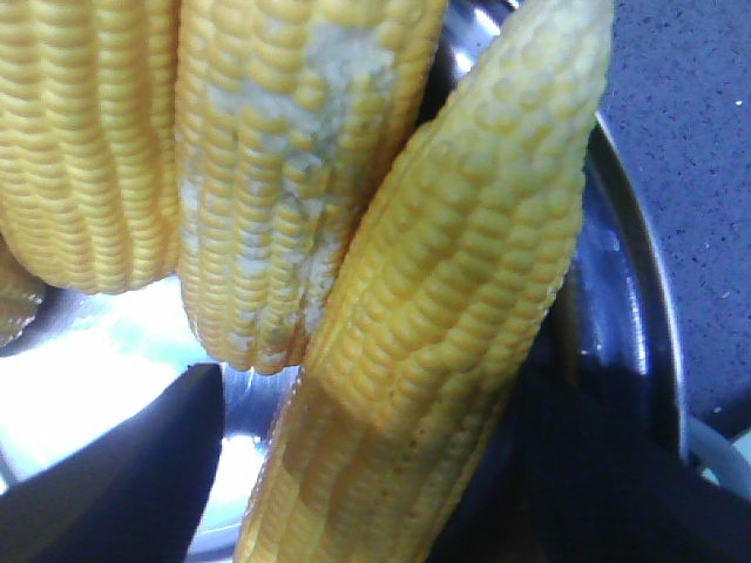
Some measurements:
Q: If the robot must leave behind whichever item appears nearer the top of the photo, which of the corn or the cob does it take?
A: The cob.
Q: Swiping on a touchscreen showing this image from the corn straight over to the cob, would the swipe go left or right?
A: Right.
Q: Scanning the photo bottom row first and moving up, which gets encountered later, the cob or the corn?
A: The corn.
